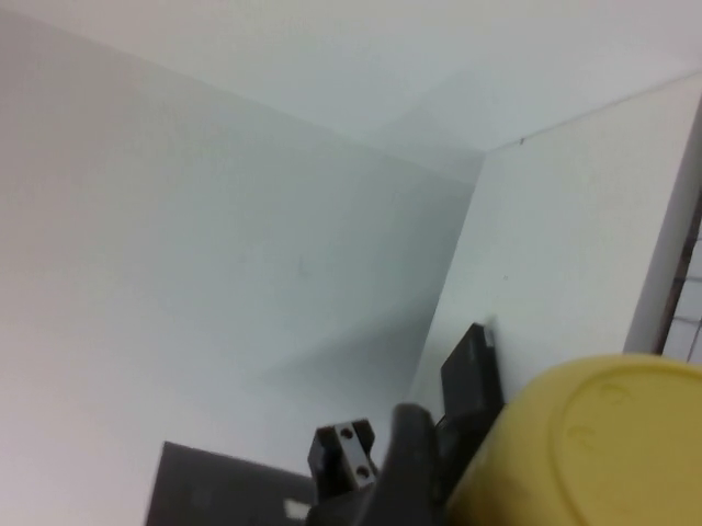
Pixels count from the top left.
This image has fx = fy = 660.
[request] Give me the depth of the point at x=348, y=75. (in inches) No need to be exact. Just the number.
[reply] 40
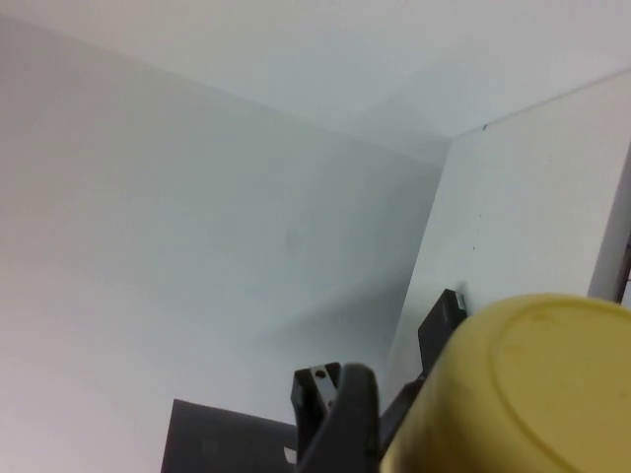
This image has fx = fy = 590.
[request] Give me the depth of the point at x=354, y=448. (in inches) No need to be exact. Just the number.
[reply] 3
